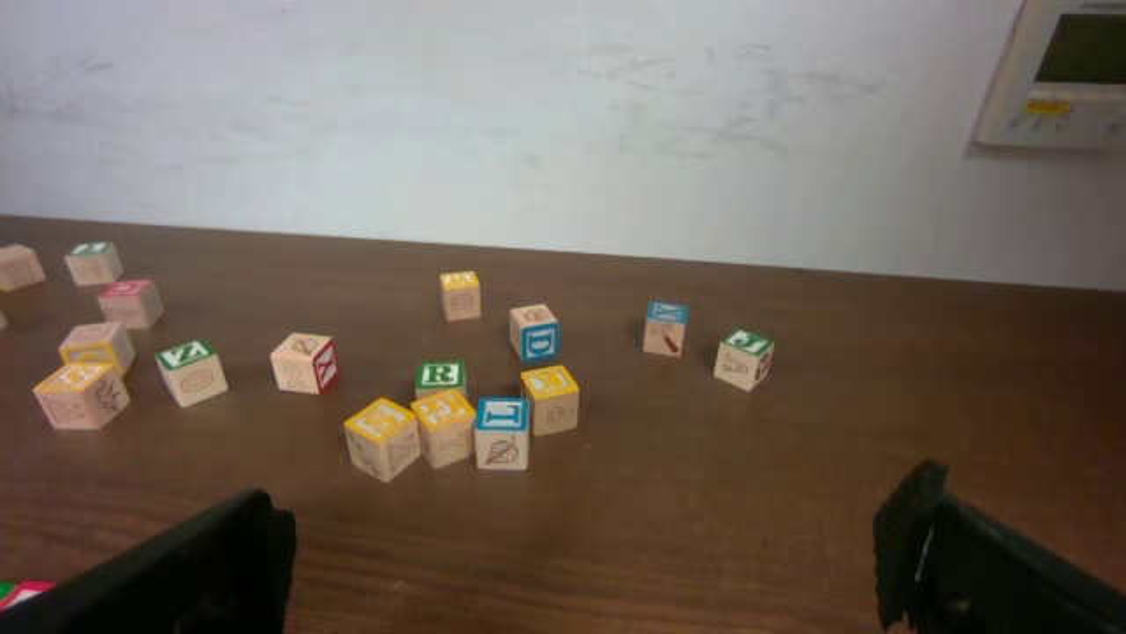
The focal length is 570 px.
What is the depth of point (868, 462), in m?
0.355
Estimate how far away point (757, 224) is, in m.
0.595
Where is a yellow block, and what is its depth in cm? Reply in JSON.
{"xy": [549, 381], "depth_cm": 36.9}
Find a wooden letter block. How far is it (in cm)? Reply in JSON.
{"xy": [447, 414], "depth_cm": 33.7}
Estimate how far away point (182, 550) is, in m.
0.069
